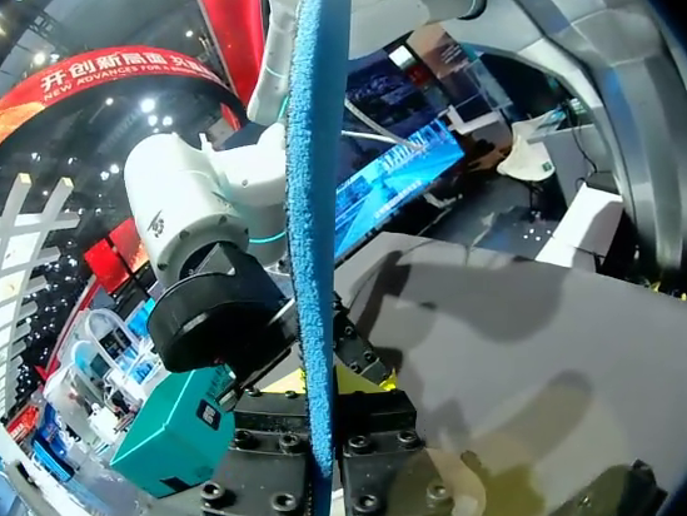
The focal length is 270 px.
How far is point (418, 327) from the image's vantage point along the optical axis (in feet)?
1.291

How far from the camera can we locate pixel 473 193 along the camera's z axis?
8.996 ft

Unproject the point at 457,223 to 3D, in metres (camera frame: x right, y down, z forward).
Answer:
(1.119, -0.346, 2.429)

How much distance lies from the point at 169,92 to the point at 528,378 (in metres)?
5.579

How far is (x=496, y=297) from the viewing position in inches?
12.85

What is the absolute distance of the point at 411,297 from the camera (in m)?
0.481

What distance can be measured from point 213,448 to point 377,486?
1.550ft

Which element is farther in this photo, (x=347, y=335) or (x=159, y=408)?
(x=159, y=408)

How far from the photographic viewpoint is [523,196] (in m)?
1.930

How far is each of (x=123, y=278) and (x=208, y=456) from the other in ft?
21.347

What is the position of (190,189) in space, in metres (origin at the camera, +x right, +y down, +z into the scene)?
(-0.130, -0.060, 0.196)

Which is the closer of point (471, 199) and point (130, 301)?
point (471, 199)

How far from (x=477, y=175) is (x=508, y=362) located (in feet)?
11.602

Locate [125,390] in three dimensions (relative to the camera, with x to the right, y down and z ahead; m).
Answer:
(-4.100, 2.438, 3.240)

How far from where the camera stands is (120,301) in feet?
14.926

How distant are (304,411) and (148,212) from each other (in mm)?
213

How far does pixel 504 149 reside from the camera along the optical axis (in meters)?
2.906

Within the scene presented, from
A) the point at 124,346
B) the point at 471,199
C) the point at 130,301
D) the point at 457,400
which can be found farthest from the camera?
the point at 130,301

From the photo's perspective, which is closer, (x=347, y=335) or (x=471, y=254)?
(x=347, y=335)

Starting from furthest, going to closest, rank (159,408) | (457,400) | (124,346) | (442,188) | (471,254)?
(124,346), (442,188), (159,408), (471,254), (457,400)

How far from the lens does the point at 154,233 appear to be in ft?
0.579

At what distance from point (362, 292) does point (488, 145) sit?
3.818m

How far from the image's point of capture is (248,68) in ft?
13.294
